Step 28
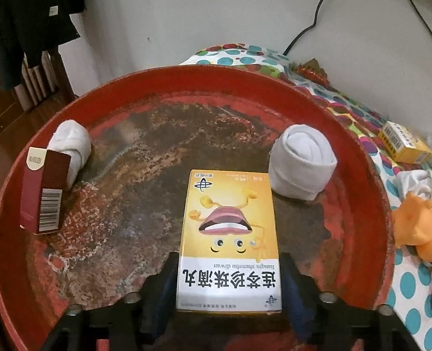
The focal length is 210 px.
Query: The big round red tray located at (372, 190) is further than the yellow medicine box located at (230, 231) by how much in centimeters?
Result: 2.3 cm
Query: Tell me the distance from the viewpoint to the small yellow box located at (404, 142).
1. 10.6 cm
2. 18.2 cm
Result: 2
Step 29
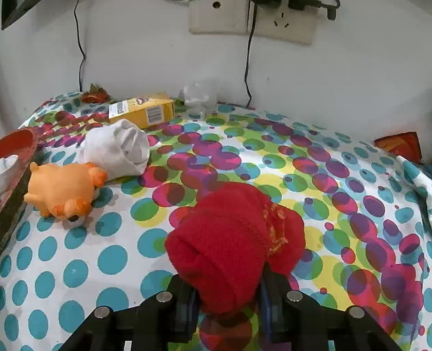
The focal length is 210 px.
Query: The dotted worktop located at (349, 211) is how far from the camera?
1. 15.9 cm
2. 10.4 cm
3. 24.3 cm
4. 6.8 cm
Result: 1
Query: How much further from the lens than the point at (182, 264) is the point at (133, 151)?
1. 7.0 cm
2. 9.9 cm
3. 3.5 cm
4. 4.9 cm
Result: 2
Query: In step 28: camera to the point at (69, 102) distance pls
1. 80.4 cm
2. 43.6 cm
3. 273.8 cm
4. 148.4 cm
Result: 1
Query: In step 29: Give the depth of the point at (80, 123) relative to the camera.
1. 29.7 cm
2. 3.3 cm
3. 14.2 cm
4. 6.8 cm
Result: 1
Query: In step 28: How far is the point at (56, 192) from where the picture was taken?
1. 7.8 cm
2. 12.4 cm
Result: 2
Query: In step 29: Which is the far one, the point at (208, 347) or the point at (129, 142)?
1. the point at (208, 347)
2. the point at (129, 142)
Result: 2
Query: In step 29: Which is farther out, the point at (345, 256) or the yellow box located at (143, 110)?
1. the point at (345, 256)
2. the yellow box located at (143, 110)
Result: 2
